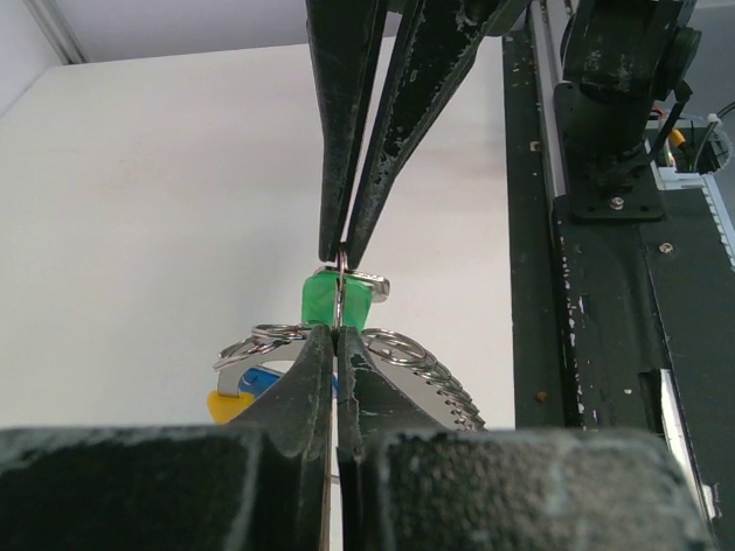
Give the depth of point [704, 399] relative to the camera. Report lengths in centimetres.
roughly 32.6 centimetres
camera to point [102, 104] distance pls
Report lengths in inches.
roughly 26.8 inches
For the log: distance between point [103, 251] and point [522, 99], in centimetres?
roughly 47.5 centimetres
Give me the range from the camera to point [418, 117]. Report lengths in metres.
roughly 0.116 metres
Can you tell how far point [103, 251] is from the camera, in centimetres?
roughly 49.7 centimetres
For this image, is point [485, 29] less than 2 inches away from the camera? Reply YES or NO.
NO
